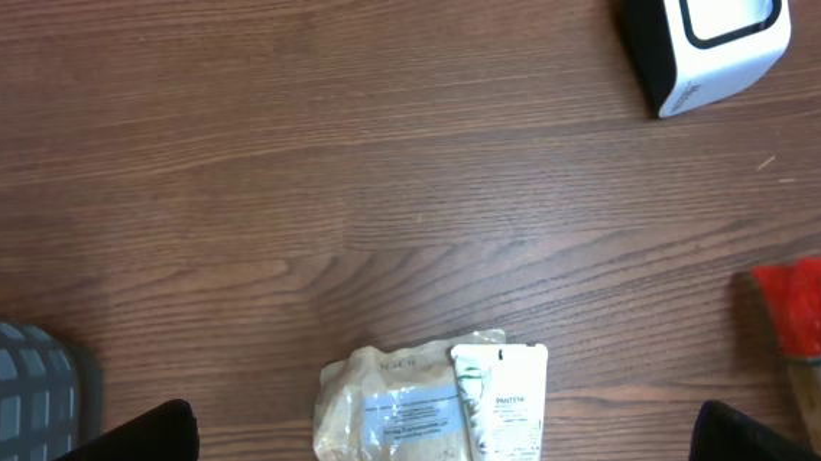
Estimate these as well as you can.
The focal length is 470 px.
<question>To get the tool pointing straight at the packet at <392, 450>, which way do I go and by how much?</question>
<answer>Jog 31 mm to the left and 188 mm down.</answer>
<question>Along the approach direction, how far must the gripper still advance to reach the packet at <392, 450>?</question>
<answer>163 mm ahead.</answer>
